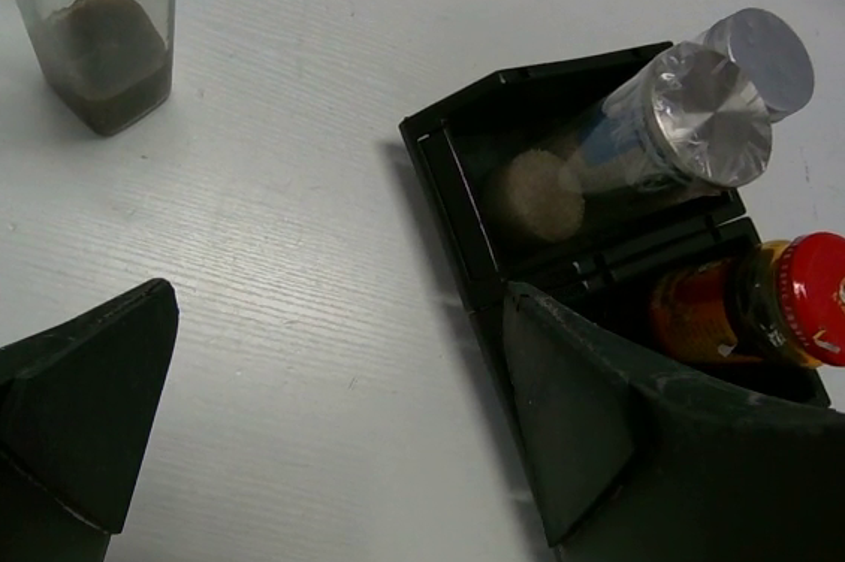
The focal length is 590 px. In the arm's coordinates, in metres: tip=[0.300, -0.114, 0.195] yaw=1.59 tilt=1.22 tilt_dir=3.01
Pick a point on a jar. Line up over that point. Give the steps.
Jar: at (773, 304)
Where the gripper would land: (226, 357)
Error right in the image ≈ 0.237 m
Error up in the image ≈ 0.020 m
Image right, in the arm's axes = (cos(yaw), sin(yaw)) = (cos(1.59), sin(1.59)) = (-0.019, 1.000)
Image up, in the arm's axes = (-sin(yaw), cos(yaw)) = (-1.000, -0.019)
Move = error right * image right + error up * image up = 0.237 * (-0.019, 1.000) + 0.020 * (-1.000, -0.019) = (-0.025, 0.237) m
Target = tip + move = (0.300, -0.114) + (-0.025, 0.237) = (0.275, 0.123) m
Distance to move = sqrt((-0.025)^2 + 0.237^2) = 0.238 m
Lined up already (within 0.02 m)? 0.238 >= 0.02, so no
